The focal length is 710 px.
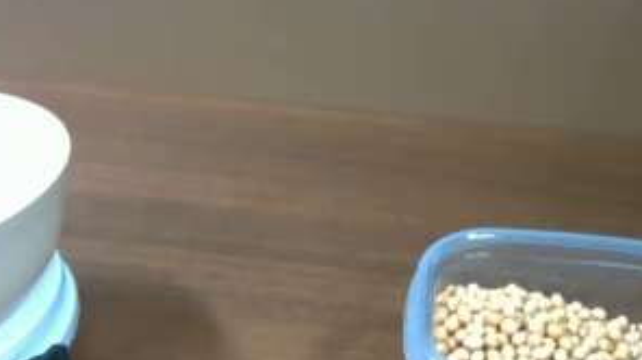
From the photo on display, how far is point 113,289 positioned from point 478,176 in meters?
0.27

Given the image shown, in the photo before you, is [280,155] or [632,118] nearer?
[280,155]

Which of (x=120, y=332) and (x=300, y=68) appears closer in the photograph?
(x=120, y=332)

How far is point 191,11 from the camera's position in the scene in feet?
2.03

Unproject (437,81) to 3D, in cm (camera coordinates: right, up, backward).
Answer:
(10.4, 8.8, -61.3)

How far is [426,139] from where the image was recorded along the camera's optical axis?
58.9cm

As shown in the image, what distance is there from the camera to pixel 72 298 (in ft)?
1.22

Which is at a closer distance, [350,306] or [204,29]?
[350,306]

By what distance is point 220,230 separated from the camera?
0.47 meters

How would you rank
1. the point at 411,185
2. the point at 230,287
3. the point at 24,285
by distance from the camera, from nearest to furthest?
the point at 24,285 < the point at 230,287 < the point at 411,185

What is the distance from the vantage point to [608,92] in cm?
59.1

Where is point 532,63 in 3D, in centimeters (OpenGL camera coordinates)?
(18.5, 10.1, -59.0)

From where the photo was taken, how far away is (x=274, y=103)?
25.50 inches

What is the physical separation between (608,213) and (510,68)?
0.545 ft

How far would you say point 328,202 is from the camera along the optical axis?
49.8 centimetres

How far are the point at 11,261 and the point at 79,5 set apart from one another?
38.6 centimetres

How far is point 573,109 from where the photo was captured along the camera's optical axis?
1.984 ft

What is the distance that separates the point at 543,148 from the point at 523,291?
0.900 feet

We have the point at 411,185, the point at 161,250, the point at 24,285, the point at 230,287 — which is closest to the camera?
the point at 24,285

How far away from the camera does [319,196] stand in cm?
50.7

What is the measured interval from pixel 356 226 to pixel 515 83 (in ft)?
0.75

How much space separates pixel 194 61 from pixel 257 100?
0.07 m

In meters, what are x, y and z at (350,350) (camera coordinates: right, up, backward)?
(0.017, -0.088, -0.371)
